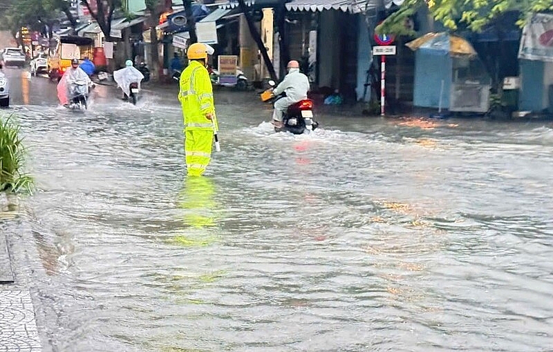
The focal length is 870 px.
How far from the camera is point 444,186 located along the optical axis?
33.9 feet

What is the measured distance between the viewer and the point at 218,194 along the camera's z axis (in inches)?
380

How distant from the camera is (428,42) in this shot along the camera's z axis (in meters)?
19.8

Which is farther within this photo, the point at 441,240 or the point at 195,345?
the point at 441,240

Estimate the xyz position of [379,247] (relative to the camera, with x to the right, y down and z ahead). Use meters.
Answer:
(0.86, 0.60, 7.25)

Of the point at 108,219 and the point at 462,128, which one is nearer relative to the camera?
the point at 108,219

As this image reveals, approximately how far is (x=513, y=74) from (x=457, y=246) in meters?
14.0

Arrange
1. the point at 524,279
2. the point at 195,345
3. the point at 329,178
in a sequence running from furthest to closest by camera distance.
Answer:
the point at 329,178 > the point at 524,279 > the point at 195,345

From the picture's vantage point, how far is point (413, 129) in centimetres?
1753

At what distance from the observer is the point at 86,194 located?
9.61 m

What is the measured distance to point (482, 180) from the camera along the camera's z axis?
10.8 metres

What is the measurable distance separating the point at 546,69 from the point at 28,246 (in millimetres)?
16103

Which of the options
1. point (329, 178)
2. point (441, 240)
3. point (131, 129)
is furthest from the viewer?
point (131, 129)

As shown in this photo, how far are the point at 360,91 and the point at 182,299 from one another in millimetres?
20158

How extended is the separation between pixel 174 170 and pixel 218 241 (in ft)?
13.9

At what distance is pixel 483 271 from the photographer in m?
6.50

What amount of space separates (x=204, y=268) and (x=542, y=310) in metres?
2.43

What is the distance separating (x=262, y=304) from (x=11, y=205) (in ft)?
11.2

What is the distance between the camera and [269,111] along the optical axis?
22.4 meters

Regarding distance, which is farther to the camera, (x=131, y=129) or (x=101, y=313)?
(x=131, y=129)

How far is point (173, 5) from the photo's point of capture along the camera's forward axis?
42.2 m

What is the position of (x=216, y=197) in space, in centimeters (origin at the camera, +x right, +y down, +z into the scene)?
(-66, 23, 953)

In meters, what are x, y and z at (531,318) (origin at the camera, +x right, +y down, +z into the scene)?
(1.60, 0.89, 5.44)
